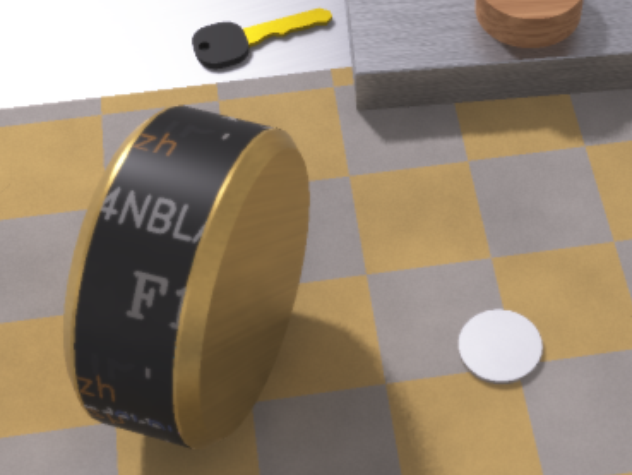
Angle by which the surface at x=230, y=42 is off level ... 0 deg
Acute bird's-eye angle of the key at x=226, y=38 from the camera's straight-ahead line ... 76 deg
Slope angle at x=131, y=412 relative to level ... 89 deg
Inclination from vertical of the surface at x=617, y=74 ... 0 deg
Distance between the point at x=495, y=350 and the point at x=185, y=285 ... 111 mm
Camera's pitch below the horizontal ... 54 deg
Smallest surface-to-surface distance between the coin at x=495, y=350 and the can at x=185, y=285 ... 48 mm
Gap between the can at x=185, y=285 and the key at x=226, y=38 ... 78 mm
